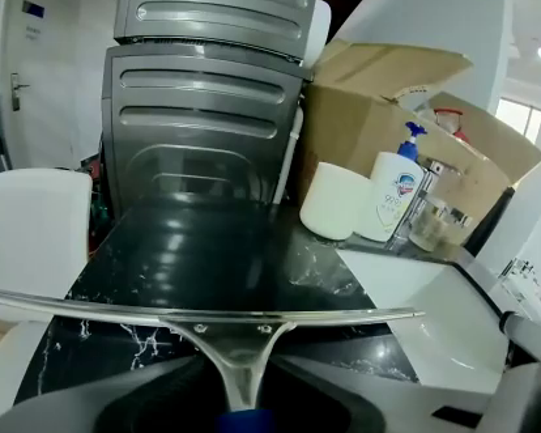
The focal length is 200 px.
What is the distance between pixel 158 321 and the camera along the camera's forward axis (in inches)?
3.70

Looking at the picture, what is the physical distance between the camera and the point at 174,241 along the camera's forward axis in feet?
0.647

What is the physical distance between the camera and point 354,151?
43.6 centimetres

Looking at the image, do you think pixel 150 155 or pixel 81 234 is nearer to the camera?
pixel 81 234

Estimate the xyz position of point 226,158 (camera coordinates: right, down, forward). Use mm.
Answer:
(-122, -169, 569)

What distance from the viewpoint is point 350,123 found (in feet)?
1.472

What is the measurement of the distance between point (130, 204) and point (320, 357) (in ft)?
2.191

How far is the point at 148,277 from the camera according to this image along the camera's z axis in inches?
5.63

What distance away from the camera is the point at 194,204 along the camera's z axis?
0.937 ft

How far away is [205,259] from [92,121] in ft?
11.235

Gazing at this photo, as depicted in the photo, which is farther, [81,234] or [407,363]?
[81,234]

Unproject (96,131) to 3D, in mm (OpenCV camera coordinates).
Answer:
(-2480, -1428, 2255)

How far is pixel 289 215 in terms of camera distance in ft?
1.106

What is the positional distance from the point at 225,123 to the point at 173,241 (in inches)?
16.96

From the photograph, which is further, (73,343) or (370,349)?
(370,349)

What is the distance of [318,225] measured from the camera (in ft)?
0.969

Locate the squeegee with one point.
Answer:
(209, 315)

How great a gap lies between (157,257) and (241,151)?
0.459 m
